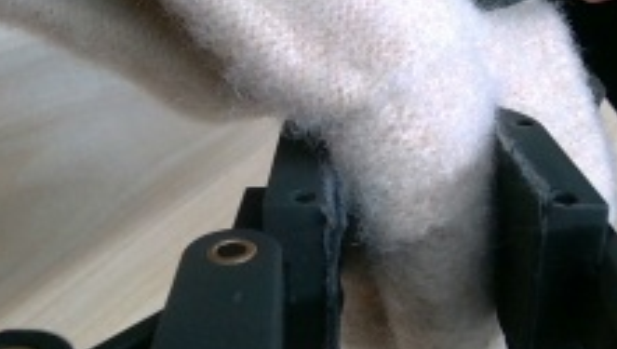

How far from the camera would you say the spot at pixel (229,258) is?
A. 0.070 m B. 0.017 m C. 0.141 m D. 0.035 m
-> A
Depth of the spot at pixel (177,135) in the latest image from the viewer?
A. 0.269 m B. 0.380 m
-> A
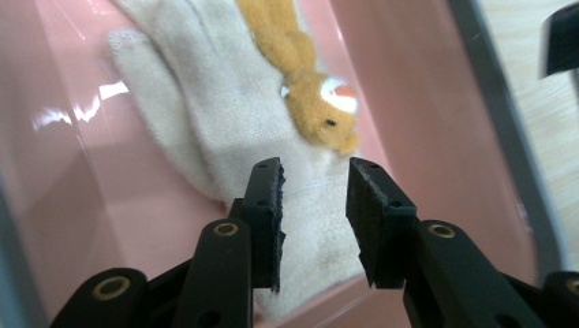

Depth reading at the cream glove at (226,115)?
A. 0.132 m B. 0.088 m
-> A
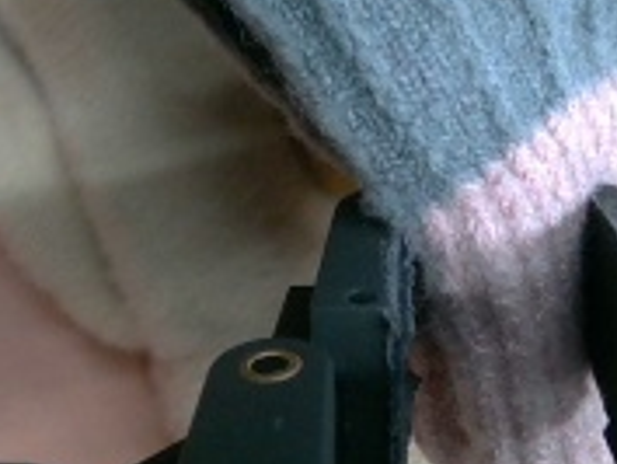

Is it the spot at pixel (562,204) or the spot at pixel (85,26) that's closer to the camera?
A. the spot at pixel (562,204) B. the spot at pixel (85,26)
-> A
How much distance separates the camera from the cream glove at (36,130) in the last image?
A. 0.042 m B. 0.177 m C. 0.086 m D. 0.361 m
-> B
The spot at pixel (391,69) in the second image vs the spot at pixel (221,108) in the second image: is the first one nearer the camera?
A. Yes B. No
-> B
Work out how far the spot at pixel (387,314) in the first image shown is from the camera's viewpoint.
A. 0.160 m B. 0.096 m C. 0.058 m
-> B
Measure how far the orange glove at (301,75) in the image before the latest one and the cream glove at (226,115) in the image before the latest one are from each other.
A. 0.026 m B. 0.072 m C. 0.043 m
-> C
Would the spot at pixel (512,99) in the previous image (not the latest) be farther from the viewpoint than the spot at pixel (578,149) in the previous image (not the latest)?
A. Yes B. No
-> B
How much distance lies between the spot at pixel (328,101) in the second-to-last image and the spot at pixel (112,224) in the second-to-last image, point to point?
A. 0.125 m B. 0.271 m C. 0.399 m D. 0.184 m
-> A
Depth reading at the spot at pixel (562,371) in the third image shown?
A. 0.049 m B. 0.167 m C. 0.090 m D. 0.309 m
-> C
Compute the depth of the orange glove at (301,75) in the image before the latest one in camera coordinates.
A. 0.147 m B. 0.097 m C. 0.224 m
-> A
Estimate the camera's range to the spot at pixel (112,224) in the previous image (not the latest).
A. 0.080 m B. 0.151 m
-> B
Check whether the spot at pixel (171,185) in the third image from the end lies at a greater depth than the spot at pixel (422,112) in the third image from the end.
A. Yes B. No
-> A
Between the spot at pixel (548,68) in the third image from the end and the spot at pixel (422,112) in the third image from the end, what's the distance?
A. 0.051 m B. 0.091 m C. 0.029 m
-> A
